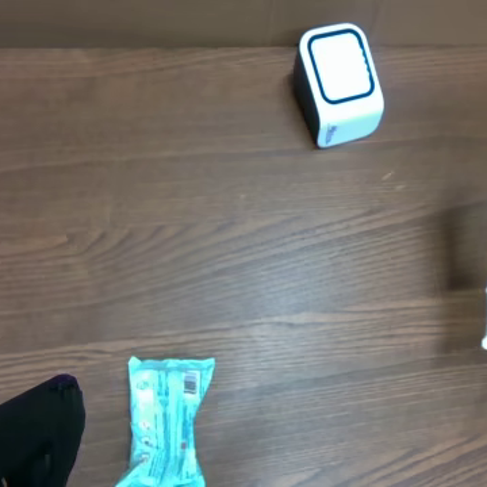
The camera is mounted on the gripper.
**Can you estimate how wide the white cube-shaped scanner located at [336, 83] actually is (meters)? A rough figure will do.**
0.10 metres.

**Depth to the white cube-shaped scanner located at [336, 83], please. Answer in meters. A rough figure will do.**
0.53 metres.

